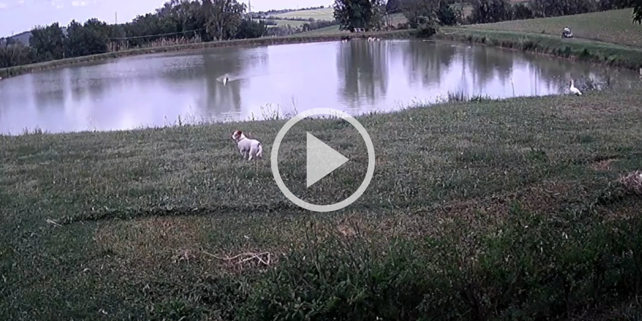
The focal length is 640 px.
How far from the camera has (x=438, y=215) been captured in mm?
3756

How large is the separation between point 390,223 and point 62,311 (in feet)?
5.85

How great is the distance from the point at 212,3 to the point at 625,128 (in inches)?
1254

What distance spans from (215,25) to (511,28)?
53.5 feet

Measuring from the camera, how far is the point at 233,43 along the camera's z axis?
33.0 meters

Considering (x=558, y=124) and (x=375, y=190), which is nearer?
(x=375, y=190)

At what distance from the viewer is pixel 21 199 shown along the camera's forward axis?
4.49m

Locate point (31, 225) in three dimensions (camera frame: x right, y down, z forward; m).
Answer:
(-1.75, 0.39, 3.86)

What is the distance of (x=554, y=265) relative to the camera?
7.73 feet

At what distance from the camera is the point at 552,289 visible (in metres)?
2.28

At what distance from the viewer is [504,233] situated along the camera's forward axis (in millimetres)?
2674

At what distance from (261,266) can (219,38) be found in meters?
34.0

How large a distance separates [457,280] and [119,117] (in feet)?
33.1

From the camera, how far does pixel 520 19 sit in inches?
1399

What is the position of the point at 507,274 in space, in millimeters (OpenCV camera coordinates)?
(664, 404, 2268)

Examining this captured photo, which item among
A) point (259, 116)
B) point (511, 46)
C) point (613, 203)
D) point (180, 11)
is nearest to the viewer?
point (613, 203)

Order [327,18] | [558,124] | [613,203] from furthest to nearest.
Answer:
[327,18], [558,124], [613,203]

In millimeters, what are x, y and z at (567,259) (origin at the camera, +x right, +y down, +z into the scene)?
(913, 367, 2361)

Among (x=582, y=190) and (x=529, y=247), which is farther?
(x=582, y=190)

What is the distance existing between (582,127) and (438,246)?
444 centimetres

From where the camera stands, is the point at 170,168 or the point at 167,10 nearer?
the point at 170,168

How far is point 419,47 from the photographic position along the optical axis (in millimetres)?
25891

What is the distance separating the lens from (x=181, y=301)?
102 inches
